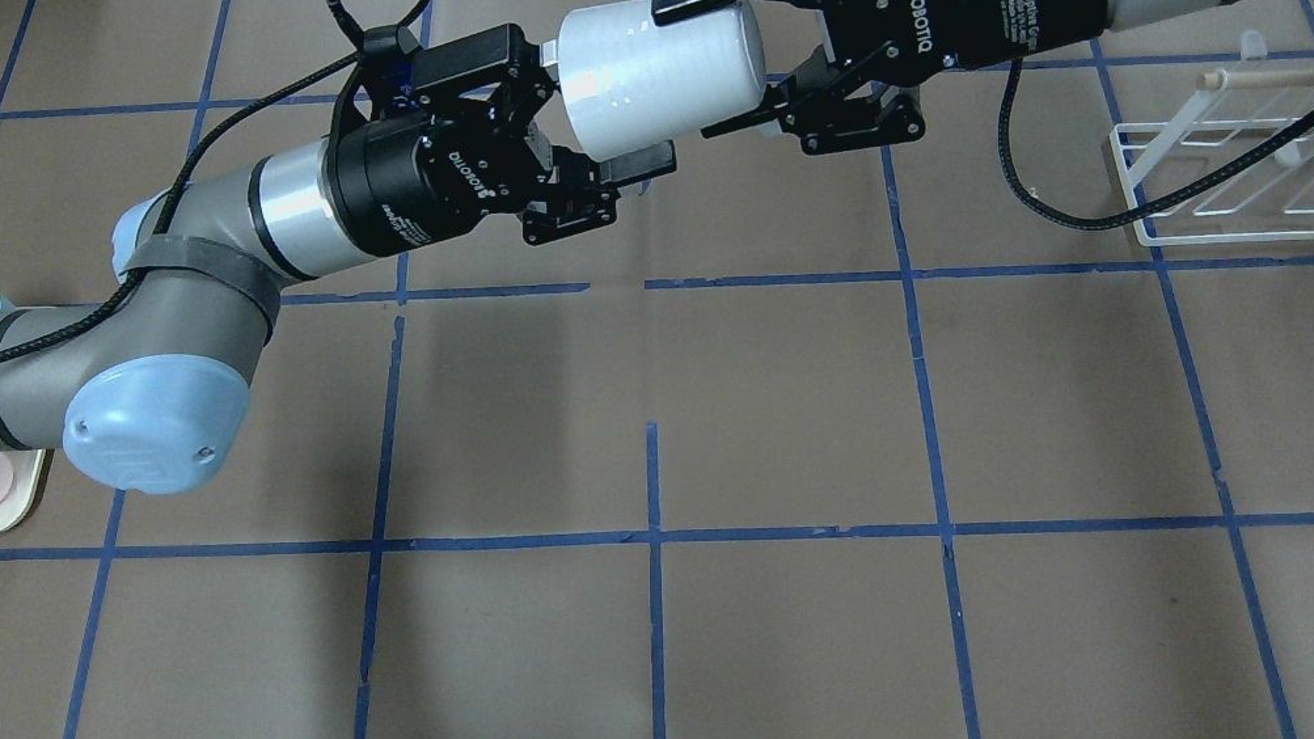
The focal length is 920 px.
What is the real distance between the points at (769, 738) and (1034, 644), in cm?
22.7
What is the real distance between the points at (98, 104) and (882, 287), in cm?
86.4
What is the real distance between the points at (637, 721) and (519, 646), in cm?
11.2
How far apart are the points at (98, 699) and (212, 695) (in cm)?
9.5
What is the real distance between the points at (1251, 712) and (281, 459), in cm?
82.7
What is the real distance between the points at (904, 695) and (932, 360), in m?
0.287
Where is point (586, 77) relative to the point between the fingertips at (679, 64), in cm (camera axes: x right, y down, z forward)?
-4.4, 1.1, -2.1
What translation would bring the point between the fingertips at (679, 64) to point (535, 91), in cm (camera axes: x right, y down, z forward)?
-7.1, 0.9, 1.6
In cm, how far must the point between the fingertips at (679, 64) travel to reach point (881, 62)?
9.4
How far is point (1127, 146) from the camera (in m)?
0.904
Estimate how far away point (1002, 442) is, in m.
0.802
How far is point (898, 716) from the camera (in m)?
0.718
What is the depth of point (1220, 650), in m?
0.727
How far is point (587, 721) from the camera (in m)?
0.727
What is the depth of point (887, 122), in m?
0.441
